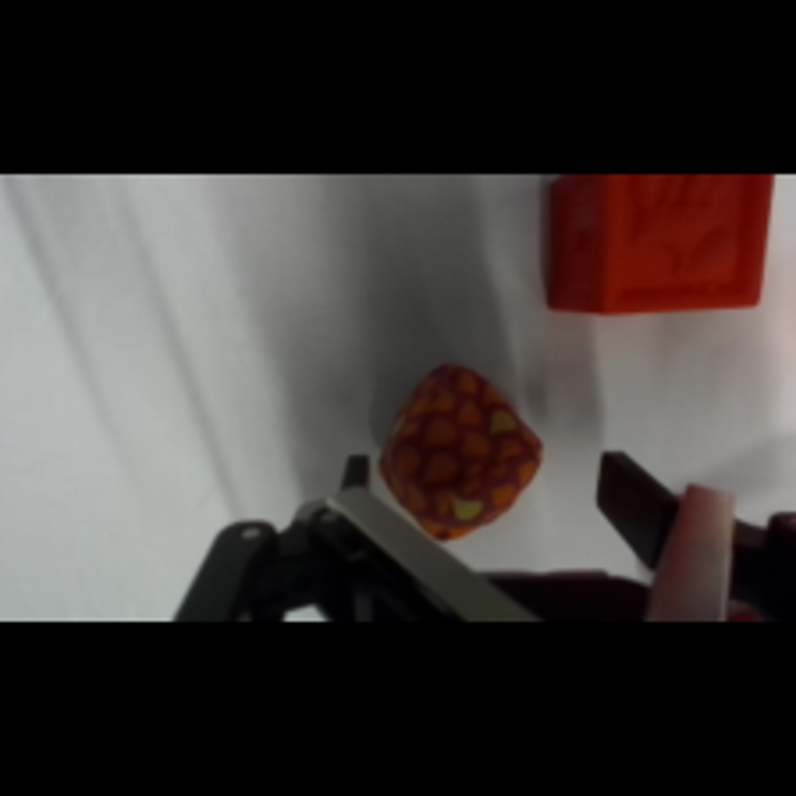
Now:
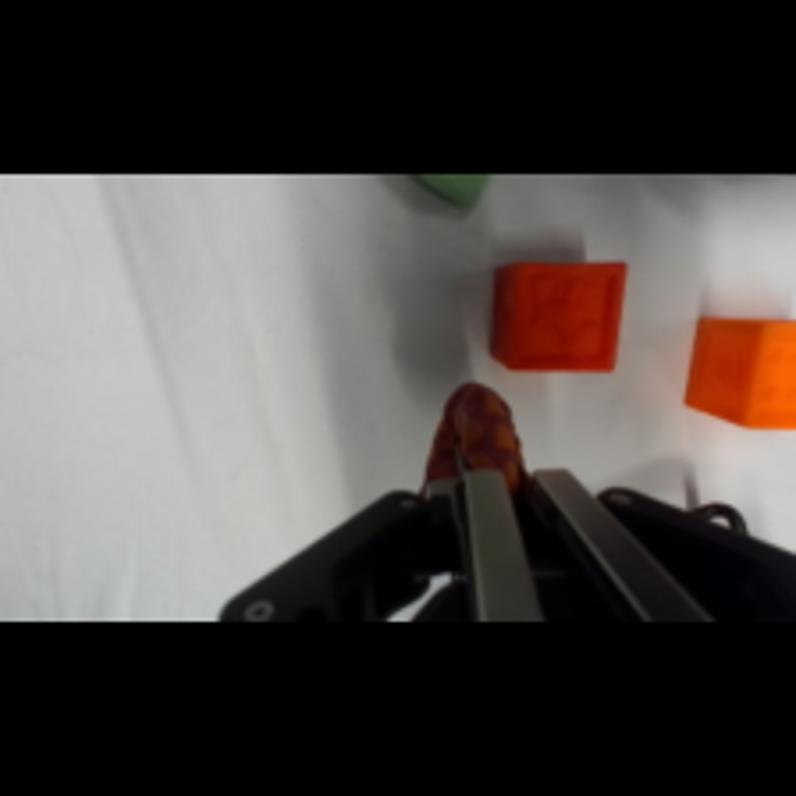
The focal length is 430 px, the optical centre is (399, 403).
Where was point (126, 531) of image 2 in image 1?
[63, 583]
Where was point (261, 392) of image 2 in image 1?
[231, 381]
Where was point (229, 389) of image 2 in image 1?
[186, 379]
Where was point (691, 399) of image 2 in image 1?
out of view
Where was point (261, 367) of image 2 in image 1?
[229, 346]
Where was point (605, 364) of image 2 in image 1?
[746, 296]
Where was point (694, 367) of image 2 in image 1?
out of view
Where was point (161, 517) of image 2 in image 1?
[109, 561]
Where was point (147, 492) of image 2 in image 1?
[86, 529]
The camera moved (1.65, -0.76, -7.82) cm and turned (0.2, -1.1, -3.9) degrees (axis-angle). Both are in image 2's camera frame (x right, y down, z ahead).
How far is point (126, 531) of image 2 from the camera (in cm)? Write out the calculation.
Match in image 1: (63, 583)
Lens distortion: small
Corrected for the turn = (63, 583) rotated by (-0.2, 1.1, 3.9) degrees = (64, 559)
Shift in x = 64 - 126 = -62 px
Pixels from centre = 64 - 399 = -335 px
Depth = (focal length * move right - pixels from centre * move ahead) / shift = (430 * 1.65 - (-335) * (-7.82)) / (-62) = (709.5 - 2619.7) / (-62) = -1910.2 / (-62) = 30.8 cm
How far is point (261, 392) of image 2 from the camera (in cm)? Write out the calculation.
Match in image 1: (231, 381)
Lens distortion: small
Corrected for the turn = (231, 381) rotated by (-0.2, 1.1, 3.9) degrees = (242, 372)
Shift in y = 372 - 392 = -20 px
Pixels from centre = 372 - 403 = -31 px
Depth = (focal length * move down - pixels from centre * move ahead) / shift = (430 * (-0.76) - (-31) * (-7.82)) / (-20) = (-326.8 - 242.42) / (-20) = -569.22 / (-20) = 28.5 cm
